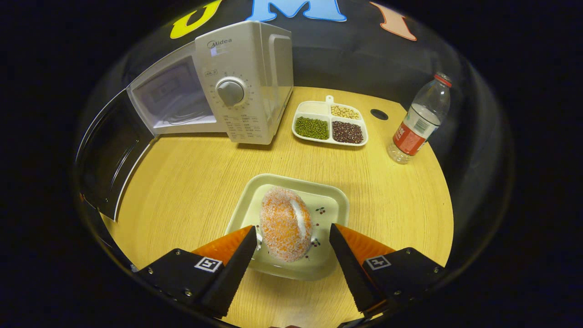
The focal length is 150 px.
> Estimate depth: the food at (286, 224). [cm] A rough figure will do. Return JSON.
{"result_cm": 15}
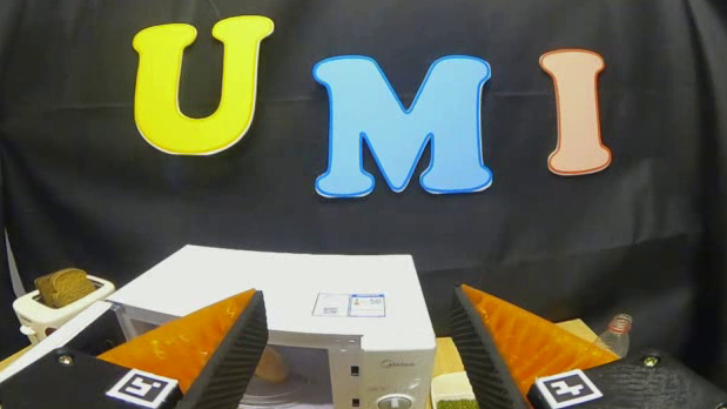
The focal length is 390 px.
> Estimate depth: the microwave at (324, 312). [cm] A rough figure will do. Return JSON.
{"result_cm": 44}
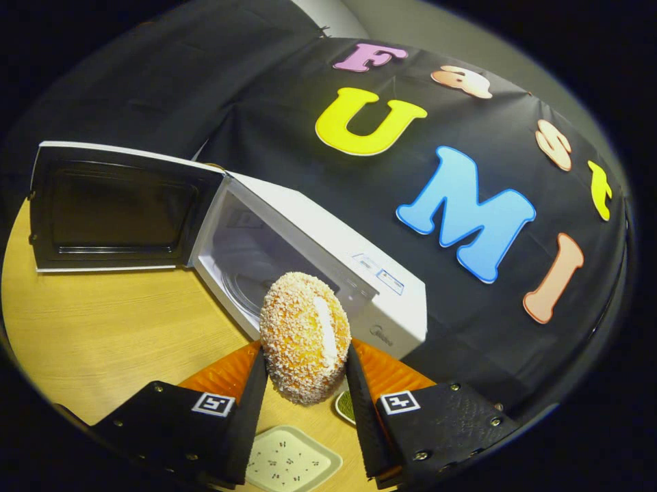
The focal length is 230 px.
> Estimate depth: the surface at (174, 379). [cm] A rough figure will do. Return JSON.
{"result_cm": 19}
